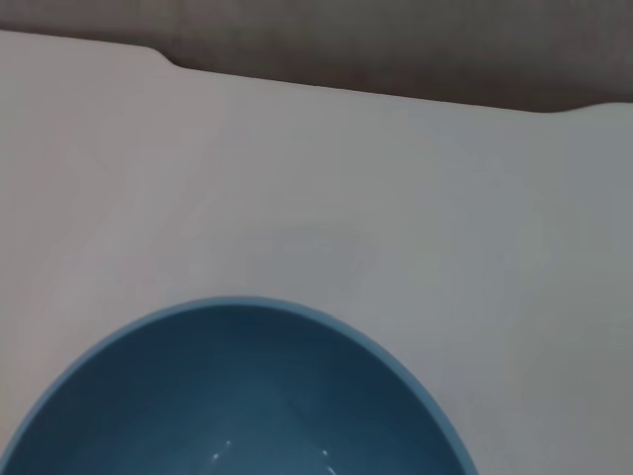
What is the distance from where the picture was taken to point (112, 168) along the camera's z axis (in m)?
0.463

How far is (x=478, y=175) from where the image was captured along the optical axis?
41.5cm

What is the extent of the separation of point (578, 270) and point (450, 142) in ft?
0.454

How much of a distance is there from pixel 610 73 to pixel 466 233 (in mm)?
179

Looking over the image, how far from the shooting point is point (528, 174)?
16.16 inches

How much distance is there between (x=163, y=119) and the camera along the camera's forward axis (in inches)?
19.68

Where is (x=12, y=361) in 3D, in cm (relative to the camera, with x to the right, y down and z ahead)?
(-18.0, 7.1, 35.0)

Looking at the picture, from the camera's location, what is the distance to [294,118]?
48.2cm

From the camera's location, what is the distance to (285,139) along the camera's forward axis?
0.465 meters

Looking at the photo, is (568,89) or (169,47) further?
(169,47)

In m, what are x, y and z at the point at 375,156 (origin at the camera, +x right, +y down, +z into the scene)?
(0.038, -0.060, 0.440)

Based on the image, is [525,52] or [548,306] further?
[525,52]

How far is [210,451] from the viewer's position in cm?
28.1

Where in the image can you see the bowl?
(236, 396)

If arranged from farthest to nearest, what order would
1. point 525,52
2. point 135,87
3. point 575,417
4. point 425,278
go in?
point 135,87 > point 525,52 > point 425,278 > point 575,417

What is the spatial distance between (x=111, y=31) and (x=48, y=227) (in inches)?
9.74

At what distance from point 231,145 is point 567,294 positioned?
0.265 meters

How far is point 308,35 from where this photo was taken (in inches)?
19.94
